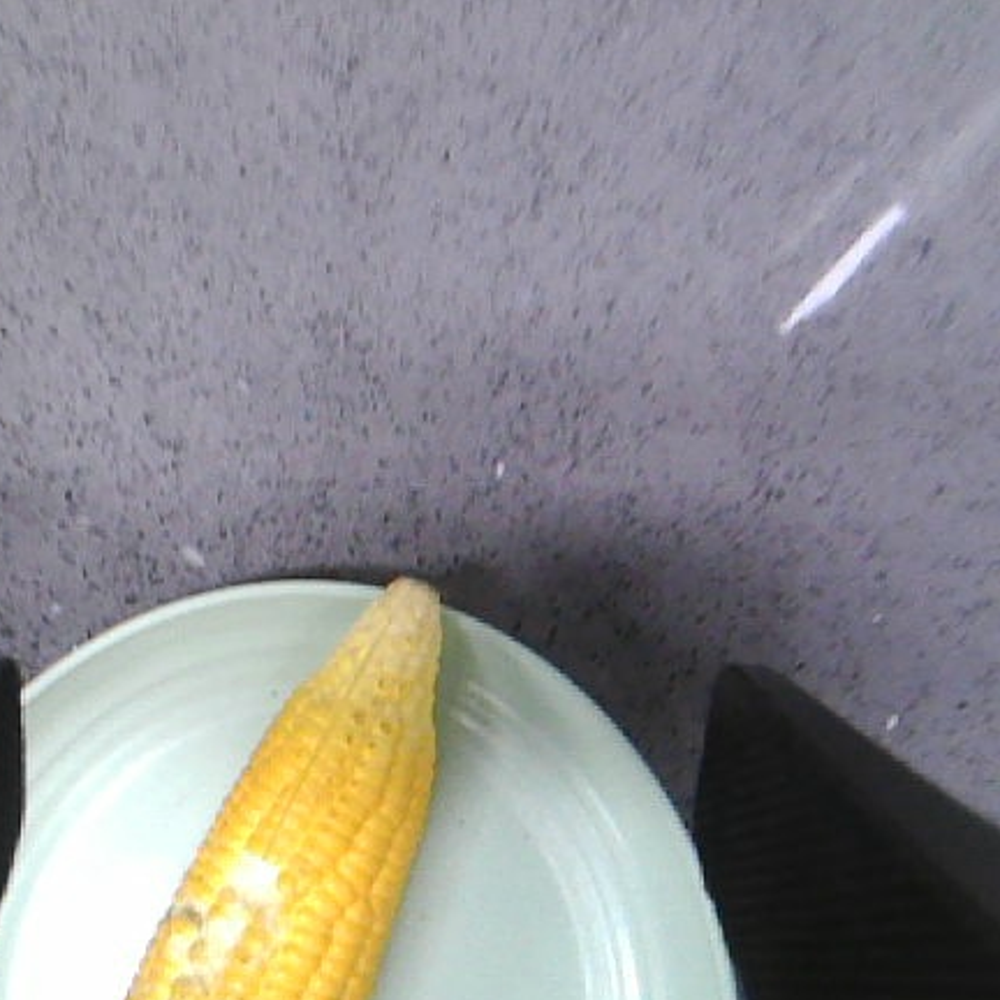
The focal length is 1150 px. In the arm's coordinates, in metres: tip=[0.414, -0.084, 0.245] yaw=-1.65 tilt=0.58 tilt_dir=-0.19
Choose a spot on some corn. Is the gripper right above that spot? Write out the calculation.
Corn: pixel (262, 959)
Going straight down, the gripper lands at: (314, 726)
Offset right in the picture ≈ -0.009 m
Offset up in the picture ≈ -0.047 m
Picture right, in the arm's axes = (cos(yaw), sin(yaw)) = (cos(-1.65), sin(-1.65)) = (-0.079, -0.997)
Picture up, in the arm's axes = (-sin(yaw), cos(yaw)) = (0.997, -0.079)
Move = offset right × picture right + offset up × picture up = -0.009 × (-0.079, -0.997) + (-0.047) × (0.997, -0.079) = (-0.046, 0.013) m
Target = tip + move = (0.414, -0.084) + (-0.046, 0.013) = (0.368, -0.071) m
Distance to move = √((-0.046)² + 0.013²) = 0.048 m
Lined up (within 0.02 m)? 0.048 ≥ 0.02, so no
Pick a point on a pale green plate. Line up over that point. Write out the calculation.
Pale green plate: pixel (554, 929)
Going straight down, the gripper lands at: (314, 726)
Offset right in the picture ≈ 0.059 m
Offset up in the picture ≈ -0.045 m
Picture right, in the arm's axes = (cos(yaw), sin(yaw)) = (cos(-1.65), sin(-1.65)) = (-0.079, -0.997)
Picture up, in the arm's axes = (-sin(yaw), cos(yaw)) = (0.997, -0.079)
Move = offset right × picture right + offset up × picture up = 0.059 × (-0.079, -0.997) + (-0.045) × (0.997, -0.079) = (-0.050, -0.055) m
Target = tip + move = (0.414, -0.084) + (-0.050, -0.055) = (0.364, -0.139) m
Distance to move = √((-0.050)² + (-0.055)²) = 0.074 m
Lined up before the move (within 0.02 m)? 0.074 ≥ 0.02, so no
